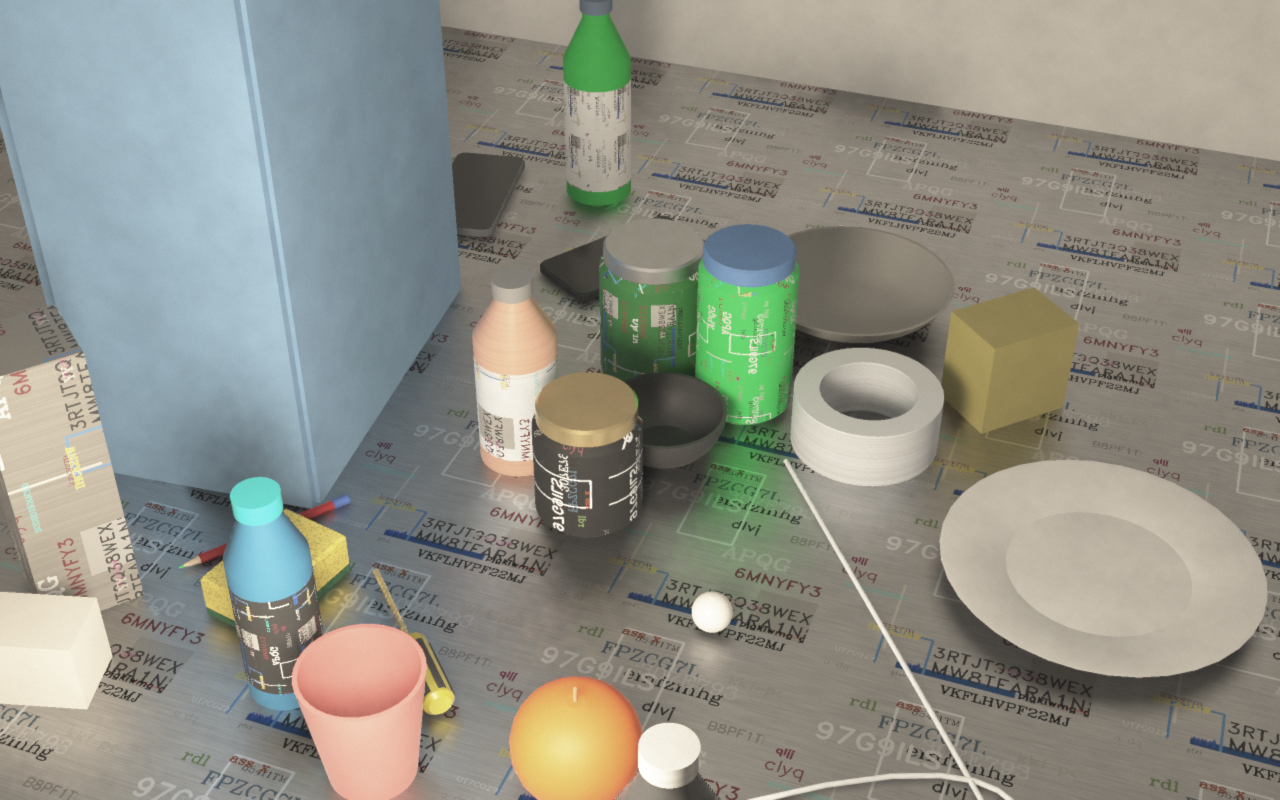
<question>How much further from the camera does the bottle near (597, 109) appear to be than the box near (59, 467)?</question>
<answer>approximately 0.467 m</answer>
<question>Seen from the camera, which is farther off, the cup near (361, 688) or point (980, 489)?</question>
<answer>point (980, 489)</answer>
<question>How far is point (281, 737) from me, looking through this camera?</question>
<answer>approximately 1.045 m</answer>
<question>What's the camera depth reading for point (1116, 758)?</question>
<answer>approximately 1.032 m</answer>
